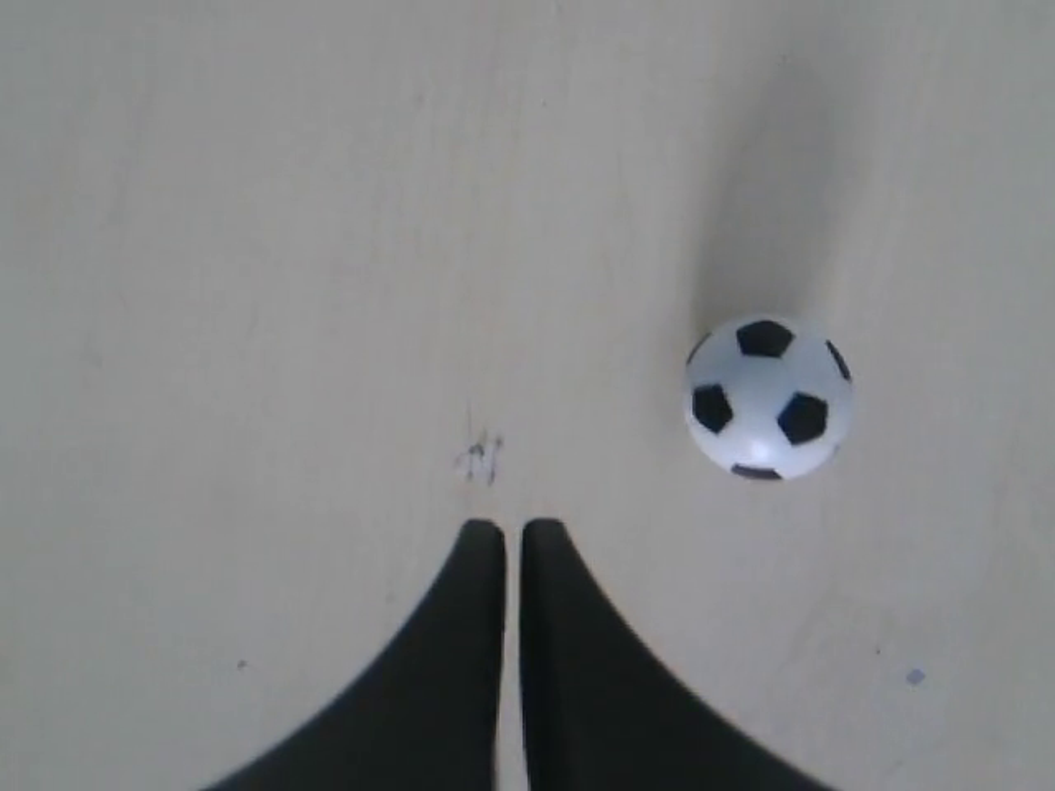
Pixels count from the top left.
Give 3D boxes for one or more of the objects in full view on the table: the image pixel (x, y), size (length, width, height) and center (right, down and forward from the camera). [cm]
1. black and white ball: [770, 397]; [3.2, 3.0, 3.4]; [4.8, -0.1, 17.8] cm

